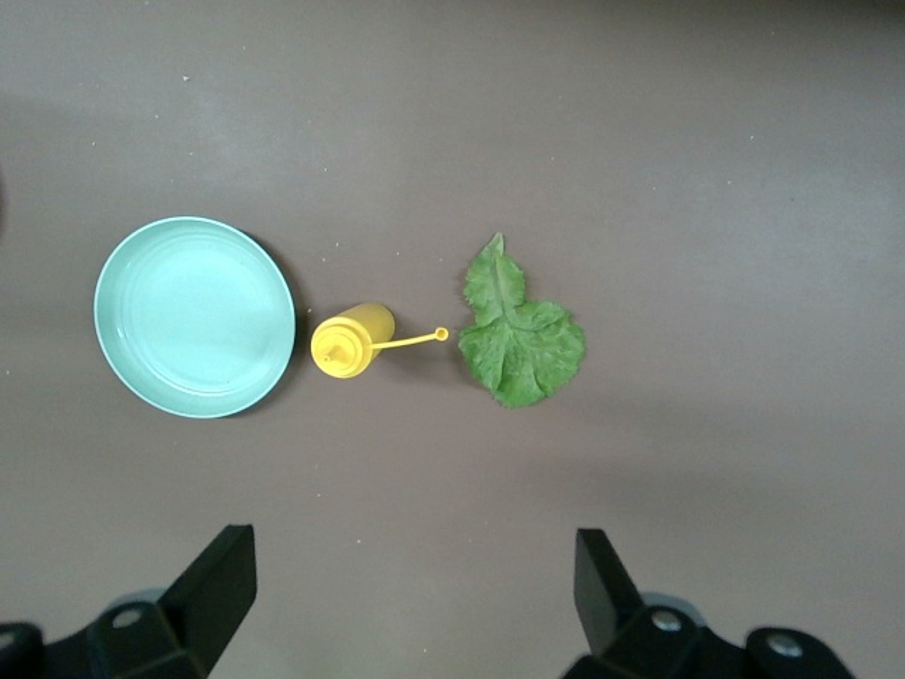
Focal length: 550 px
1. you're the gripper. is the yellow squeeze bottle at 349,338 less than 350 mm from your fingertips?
yes
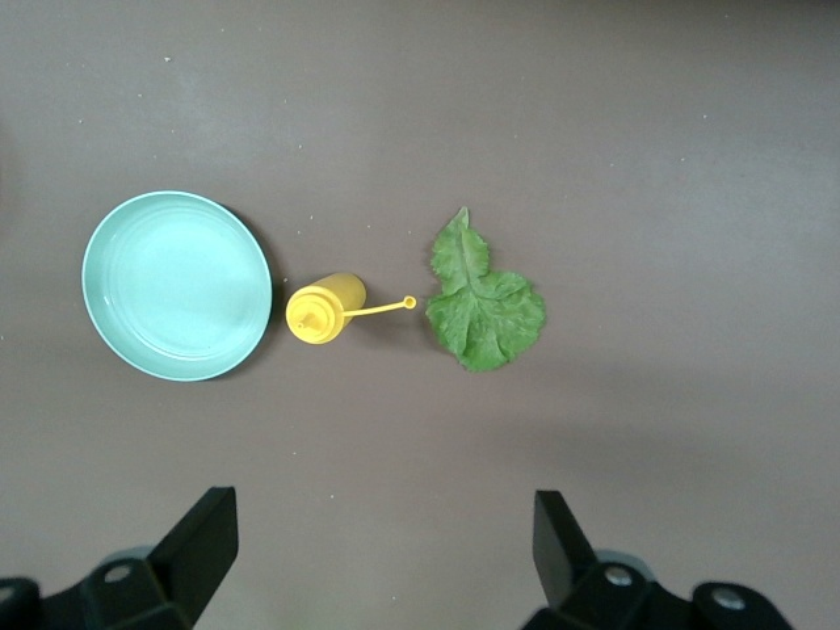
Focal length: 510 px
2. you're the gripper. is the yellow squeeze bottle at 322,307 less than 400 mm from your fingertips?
yes
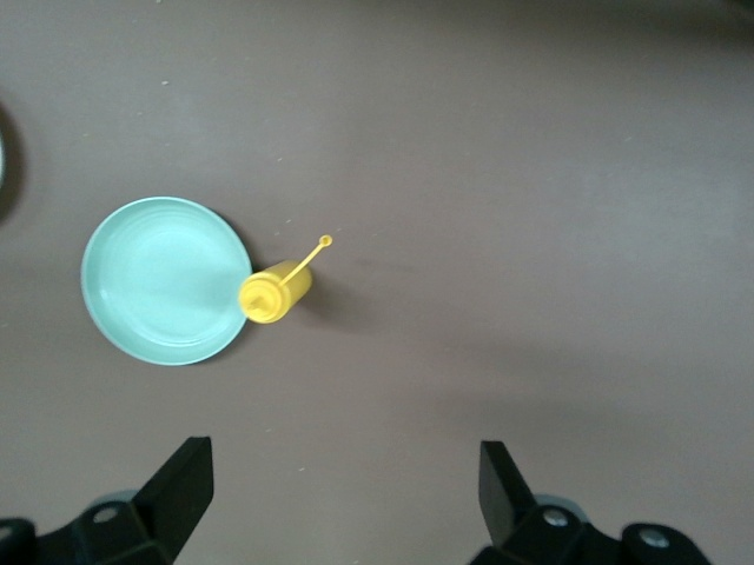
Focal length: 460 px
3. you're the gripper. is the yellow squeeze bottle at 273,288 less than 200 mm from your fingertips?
no
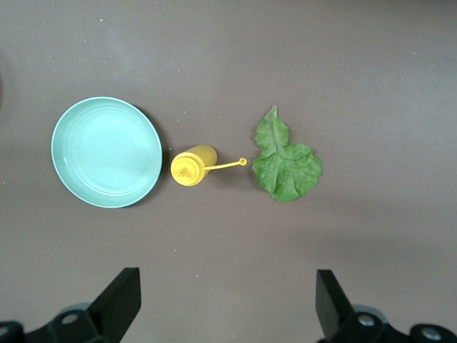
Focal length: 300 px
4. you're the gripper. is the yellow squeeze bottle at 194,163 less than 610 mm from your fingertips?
yes
